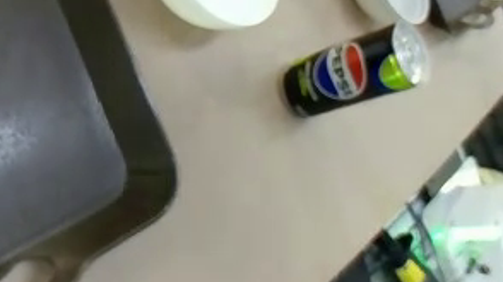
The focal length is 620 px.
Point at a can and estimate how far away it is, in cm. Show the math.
Location: (382, 62)
Edge pixels: (345, 43), (365, 100)
Span in the image = √((365 - 345)² + (100 - 43)²) = 60 px
Actual span ≈ 4.5 cm
Depth = focal length × actual span / span in the image = 620 × 4.5 / 60 = 46.5 cm
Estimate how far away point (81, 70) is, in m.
0.387
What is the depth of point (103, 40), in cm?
38.2
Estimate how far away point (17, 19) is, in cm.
36.3
